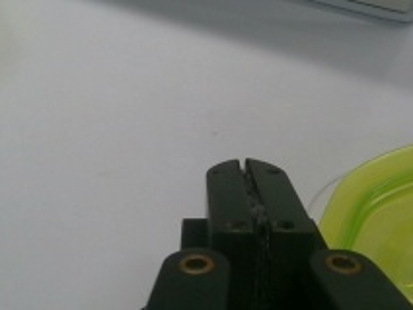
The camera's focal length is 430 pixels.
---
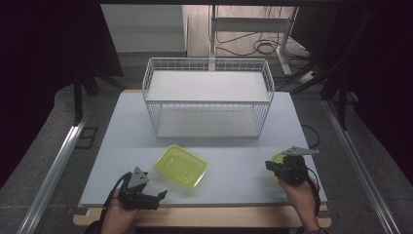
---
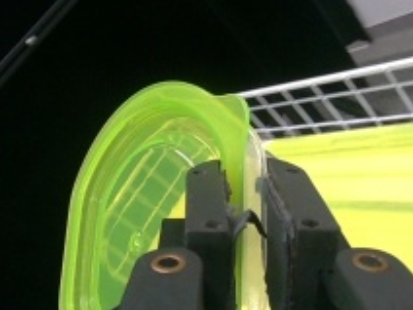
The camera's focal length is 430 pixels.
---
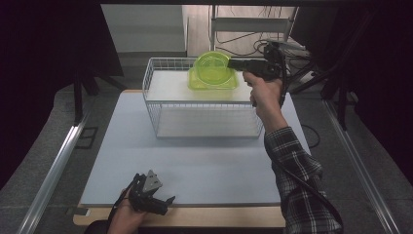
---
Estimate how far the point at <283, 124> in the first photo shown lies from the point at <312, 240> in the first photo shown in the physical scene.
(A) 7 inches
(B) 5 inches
B
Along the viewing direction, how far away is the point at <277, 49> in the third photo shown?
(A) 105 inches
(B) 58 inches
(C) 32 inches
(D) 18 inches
B
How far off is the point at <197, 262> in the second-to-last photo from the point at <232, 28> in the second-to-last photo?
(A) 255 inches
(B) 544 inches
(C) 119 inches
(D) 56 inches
D
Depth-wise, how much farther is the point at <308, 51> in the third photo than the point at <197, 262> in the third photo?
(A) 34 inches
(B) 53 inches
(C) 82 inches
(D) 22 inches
B
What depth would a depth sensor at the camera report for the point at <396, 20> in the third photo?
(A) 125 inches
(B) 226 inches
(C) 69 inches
C
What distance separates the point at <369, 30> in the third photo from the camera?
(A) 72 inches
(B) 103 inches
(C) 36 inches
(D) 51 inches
A
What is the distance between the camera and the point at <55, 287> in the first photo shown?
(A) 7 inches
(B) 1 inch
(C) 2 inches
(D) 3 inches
A
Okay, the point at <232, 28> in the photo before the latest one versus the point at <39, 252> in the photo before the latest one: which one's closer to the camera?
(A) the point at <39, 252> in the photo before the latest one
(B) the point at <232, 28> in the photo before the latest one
A
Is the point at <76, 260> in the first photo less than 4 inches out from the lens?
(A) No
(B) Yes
A
